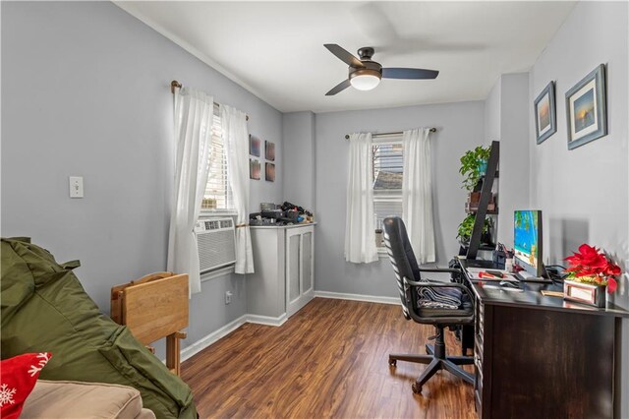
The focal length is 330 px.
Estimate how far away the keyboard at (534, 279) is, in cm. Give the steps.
Opposite edges: (514, 273), (551, 283)
Actual span ≈ 23.8 cm
Span in the image = sqrt((551 - 514)^2 + (283 - 273)^2) = 38 px
Distance from the camera = focal length * actual span / span in the image = 330 * 23.8 / 38 = 206.7 cm
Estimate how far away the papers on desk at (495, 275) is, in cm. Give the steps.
Opposite edges: (466, 273), (514, 276)
Actual span ≈ 32.2 cm
Span in the image = sqrt((514 - 466)^2 + (276 - 273)^2) = 48 px
Distance from the camera = focal length * actual span / span in the image = 330 * 32.2 / 48 = 221.4 cm
